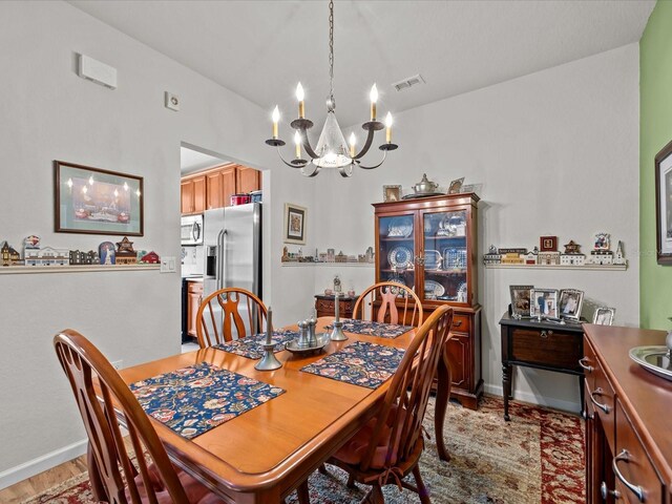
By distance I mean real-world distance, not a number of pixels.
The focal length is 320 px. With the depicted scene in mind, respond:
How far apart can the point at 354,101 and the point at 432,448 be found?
2.93 metres

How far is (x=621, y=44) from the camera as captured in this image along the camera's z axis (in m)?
2.30

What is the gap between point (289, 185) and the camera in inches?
137

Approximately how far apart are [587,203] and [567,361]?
121 centimetres

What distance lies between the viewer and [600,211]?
94.0 inches

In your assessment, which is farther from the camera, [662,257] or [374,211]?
[374,211]

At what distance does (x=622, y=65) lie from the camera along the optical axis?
2330mm

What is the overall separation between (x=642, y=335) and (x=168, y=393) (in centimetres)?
180

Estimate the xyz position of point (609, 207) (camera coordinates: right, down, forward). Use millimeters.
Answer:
(2031, -331, 2361)

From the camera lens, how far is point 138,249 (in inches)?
88.4

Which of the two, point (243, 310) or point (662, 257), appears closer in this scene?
point (662, 257)

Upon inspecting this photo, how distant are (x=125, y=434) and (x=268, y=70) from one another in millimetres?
2802

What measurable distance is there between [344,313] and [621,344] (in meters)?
2.40

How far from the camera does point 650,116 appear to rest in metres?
2.01

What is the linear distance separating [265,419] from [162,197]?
2047 mm

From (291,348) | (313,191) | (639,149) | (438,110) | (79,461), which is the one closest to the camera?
(291,348)

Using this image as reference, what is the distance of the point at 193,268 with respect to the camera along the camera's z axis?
4652 millimetres

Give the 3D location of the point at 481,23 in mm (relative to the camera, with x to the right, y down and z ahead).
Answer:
(947, -1487, 2070)

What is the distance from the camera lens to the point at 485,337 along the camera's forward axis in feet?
9.28

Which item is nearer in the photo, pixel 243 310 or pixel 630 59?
pixel 630 59

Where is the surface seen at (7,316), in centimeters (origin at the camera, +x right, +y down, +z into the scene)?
(-174, 34, 169)

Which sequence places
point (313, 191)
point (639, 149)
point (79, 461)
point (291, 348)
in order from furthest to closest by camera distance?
point (313, 191), point (639, 149), point (79, 461), point (291, 348)

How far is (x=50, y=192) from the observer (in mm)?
1849
